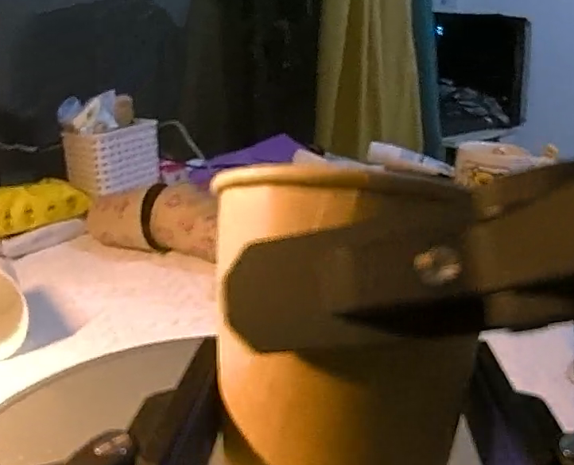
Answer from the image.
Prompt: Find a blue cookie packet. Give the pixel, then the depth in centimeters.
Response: can't see any blue cookie packet

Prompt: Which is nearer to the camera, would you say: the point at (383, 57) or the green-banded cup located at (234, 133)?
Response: not in view

